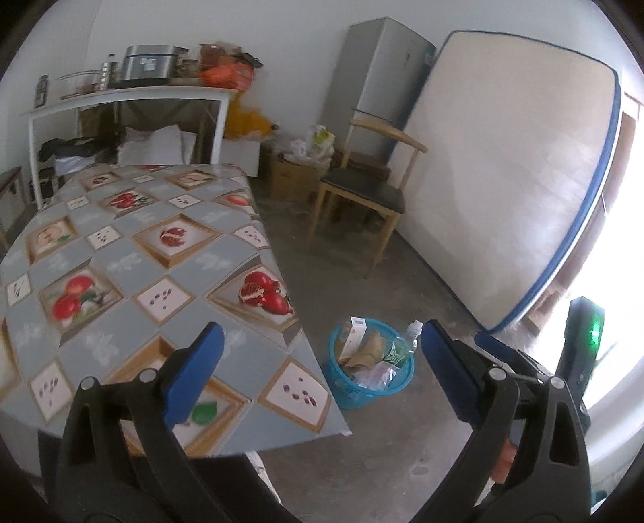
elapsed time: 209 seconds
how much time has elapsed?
209 seconds have elapsed.
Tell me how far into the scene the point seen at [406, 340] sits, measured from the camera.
Approximately 64.6 centimeters
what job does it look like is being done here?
maybe tidying up or collecting trash
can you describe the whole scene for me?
it's a room with a grey floor and white walls, with a table in front covered by a fruit-patterned cloth. a white table with pots and bags is at the back, near a wooden chair, a tall grey cabinet and a big pale panel leaning upright. a small bin of trash sits on the floor, and dark gripper parts show along the bottom.
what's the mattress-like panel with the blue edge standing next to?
it's standing next to the tall grey fridge-like cabinet, with a wooden chair close by.
